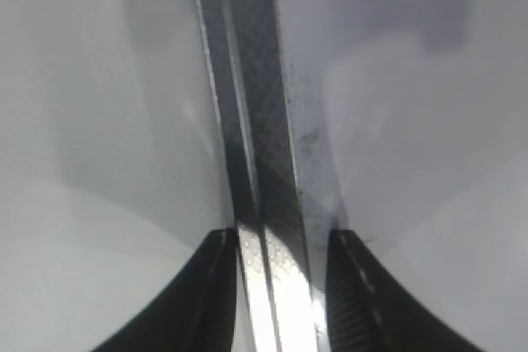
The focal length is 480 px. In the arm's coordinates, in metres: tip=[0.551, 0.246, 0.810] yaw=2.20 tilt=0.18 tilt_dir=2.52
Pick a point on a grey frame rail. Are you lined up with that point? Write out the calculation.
Grey frame rail: at (269, 213)
Where the gripper would land: (280, 255)
Error right in the picture ≈ -0.003 m
Error up in the picture ≈ 0.012 m
Picture right, in the arm's axes = (cos(yaw), sin(yaw)) = (cos(2.20), sin(2.20)) = (-0.589, 0.808)
Picture up, in the arm's axes = (-sin(yaw), cos(yaw)) = (-0.808, -0.589)
Move = error right × picture right + error up × picture up = -0.003 × (-0.589, 0.808) + 0.012 × (-0.808, -0.589) = (-0.008, -0.009) m
Goal = tip + move = (0.551, 0.246) + (-0.008, -0.009) = (0.543, 0.237) m
Distance to move = √((-0.008)² + (-0.009)²) = 0.012 m
Lined up (within 0.02 m)? 0.012 < 0.02, so yes
